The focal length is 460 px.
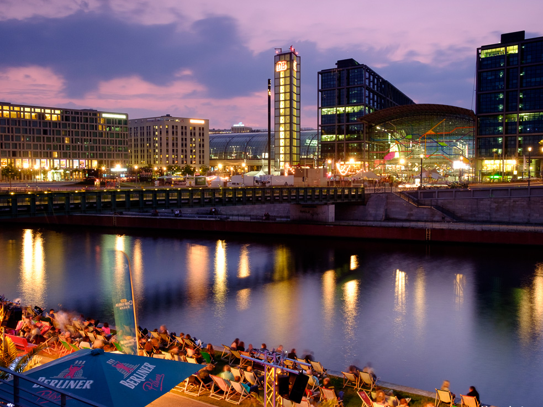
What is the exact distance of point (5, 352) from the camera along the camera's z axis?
1246 cm

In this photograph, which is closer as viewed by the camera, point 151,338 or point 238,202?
point 151,338

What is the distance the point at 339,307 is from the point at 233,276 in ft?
38.2

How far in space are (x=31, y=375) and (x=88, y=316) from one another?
766 inches

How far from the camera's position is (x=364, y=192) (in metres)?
62.3

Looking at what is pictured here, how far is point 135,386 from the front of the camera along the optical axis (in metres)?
8.47

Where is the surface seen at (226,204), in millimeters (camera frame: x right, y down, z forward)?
(-4593, 118, 47057)

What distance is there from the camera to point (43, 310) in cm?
2435

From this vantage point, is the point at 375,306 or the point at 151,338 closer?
the point at 151,338

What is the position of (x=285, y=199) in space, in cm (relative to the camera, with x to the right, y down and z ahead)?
(164, -44, 5267)

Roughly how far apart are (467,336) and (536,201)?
36973 mm

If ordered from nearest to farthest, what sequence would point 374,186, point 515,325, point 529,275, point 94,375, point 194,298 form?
point 94,375 < point 515,325 < point 194,298 < point 529,275 < point 374,186

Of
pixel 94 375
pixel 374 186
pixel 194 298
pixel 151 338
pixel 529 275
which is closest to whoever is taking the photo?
pixel 94 375

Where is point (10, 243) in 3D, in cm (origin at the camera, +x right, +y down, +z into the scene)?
(-3142, 480, 5507)

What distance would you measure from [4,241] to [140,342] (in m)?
50.2

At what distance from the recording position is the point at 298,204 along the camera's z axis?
181ft

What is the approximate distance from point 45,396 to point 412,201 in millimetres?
56881

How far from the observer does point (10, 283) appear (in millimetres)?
34717

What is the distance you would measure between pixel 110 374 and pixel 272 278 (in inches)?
1159

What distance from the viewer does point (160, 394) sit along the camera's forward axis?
850 cm

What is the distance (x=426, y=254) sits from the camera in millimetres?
47003

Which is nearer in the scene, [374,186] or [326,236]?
[326,236]

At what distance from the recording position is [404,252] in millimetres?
47922
